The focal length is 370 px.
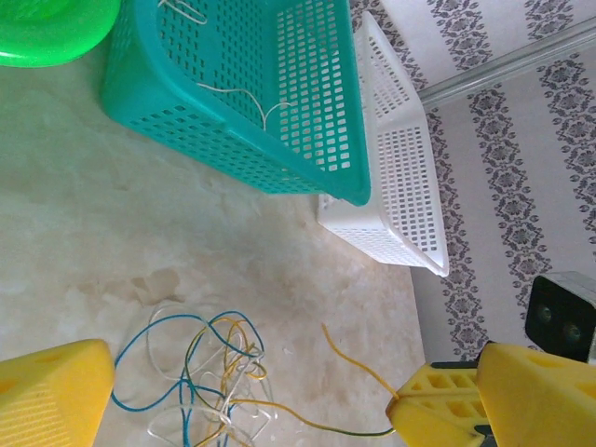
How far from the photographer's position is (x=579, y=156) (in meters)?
0.673

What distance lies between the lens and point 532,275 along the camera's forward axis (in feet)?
2.254

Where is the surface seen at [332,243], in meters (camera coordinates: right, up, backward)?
(0.056, -0.023, -0.502)

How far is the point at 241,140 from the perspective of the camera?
223 millimetres

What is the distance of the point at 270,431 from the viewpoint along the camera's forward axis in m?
0.327

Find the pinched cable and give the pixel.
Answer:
[366,368]

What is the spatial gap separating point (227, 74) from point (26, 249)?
0.866 ft

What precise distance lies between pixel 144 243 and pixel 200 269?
55 mm

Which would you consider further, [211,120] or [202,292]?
[202,292]

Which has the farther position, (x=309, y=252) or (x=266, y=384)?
(x=309, y=252)

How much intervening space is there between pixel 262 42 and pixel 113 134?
269 millimetres

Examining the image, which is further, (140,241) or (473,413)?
(140,241)

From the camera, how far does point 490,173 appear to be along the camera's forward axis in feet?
2.493

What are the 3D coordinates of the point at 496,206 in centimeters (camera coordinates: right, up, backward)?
(41.8, 4.1, -74.3)

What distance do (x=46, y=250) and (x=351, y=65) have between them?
1.149 feet

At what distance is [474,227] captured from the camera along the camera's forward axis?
76.1 cm

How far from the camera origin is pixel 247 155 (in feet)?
0.931

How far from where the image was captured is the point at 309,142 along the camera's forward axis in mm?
404
